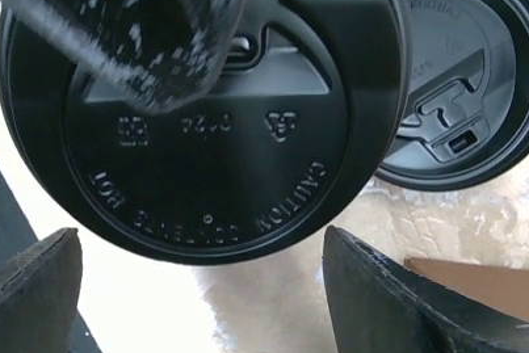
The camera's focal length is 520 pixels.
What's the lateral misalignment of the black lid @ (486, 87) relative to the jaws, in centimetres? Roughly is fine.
Maybe 12 centimetres right.
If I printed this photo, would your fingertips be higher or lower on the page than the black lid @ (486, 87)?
The fingertips are lower in the photo.
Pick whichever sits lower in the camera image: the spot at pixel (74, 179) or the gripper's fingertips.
The gripper's fingertips are lower in the camera image.
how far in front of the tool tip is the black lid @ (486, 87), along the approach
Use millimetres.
About 81 millimetres along the axis.
